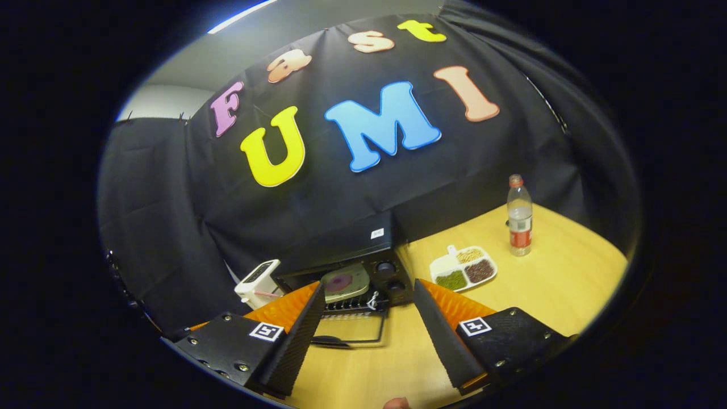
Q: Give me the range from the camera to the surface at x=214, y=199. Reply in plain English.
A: I'd estimate 0.725 m.
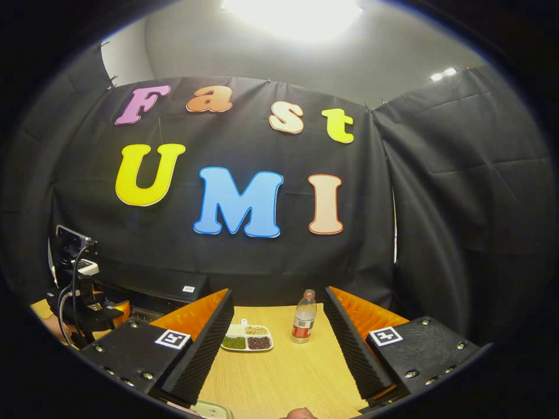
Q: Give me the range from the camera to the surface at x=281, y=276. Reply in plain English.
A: I'd estimate 0.729 m.
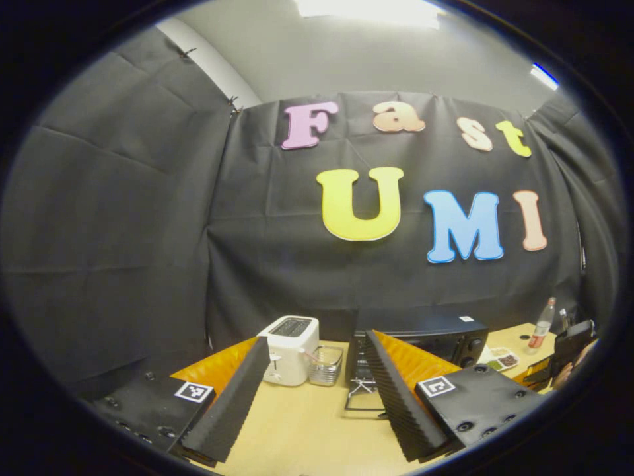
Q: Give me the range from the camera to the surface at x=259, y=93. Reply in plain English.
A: I'd estimate 2.195 m.
